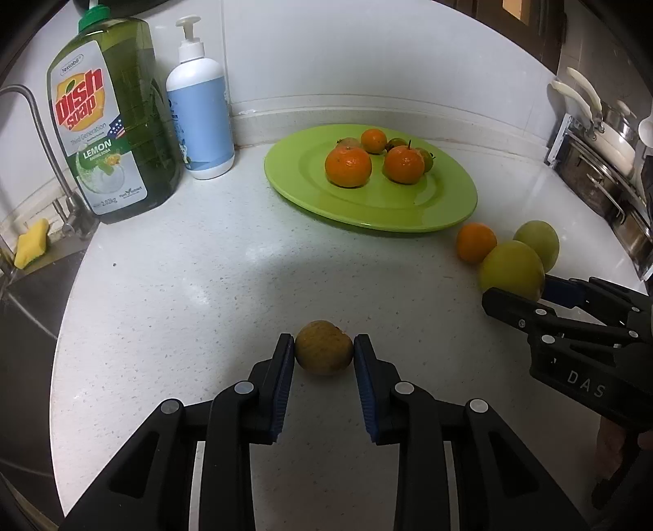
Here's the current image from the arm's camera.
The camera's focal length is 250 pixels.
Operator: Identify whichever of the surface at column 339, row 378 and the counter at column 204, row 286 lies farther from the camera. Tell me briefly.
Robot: The counter at column 204, row 286 is the more distant one.
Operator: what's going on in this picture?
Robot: a black gripper is at a brownish round fruit on a white kitchen counter, with a green plate of fruit, soap bottles and a sink nearby.
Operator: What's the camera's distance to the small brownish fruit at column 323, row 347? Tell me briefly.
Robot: That's 108 millimetres.
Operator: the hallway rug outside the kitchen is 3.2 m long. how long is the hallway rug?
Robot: 3.2 m long
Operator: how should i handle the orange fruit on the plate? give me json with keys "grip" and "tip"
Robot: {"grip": "gentle, around the sides", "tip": "don't squeeze hard or it could bruise, and avoid knocking the other fruit"}
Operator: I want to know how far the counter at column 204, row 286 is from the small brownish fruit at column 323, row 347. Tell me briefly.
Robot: About 98 millimetres.
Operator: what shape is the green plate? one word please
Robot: round
